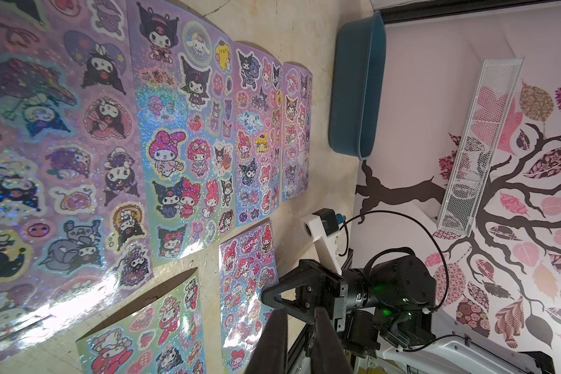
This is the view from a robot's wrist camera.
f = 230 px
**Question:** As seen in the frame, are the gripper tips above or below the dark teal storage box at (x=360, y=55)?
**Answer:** below

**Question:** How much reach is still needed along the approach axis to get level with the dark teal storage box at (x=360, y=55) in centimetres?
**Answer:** roughly 37.6 cm

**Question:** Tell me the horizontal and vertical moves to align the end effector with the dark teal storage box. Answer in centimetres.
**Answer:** right: 10.8 cm, up: 11.1 cm

